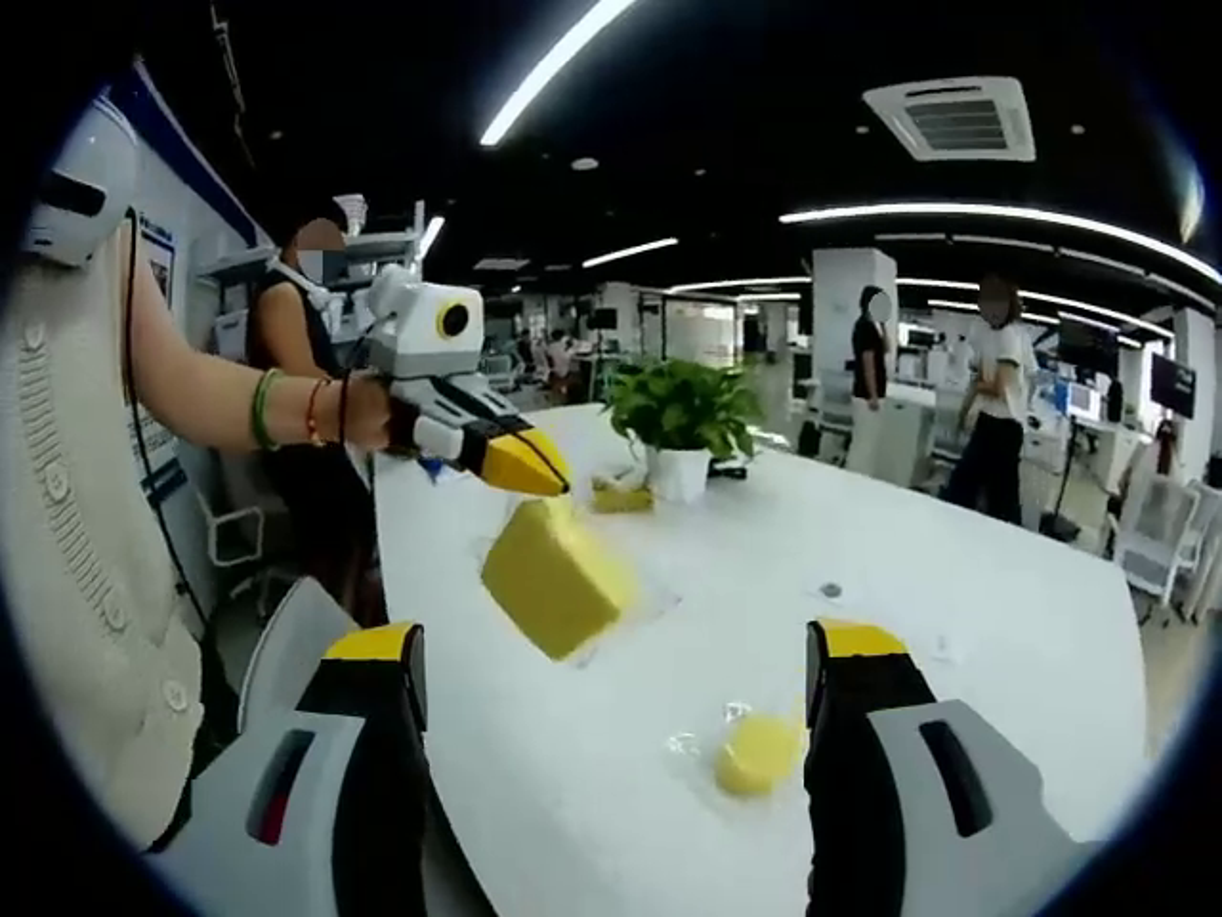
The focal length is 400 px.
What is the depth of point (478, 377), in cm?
29.8
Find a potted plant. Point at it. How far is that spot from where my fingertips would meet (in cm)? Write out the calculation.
Where the fingertips would meet: at (646, 617), depth: about 12.8 cm
Potted plant: at (680, 411), depth: about 81.1 cm
Forward = object depth - fingertip depth = 81.1 - 12.8 = 68.3 cm
Right of the fingertips: about 12.6 cm
Down from the fingertips: about -13.9 cm
Total distance = sqrt(forward^2 + right^2 + down^2) = sqrt(68.3^2 + 12.6^2 + (-13.9)^2) = 70.8 cm
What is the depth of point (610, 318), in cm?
560.7
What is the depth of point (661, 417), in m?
0.860
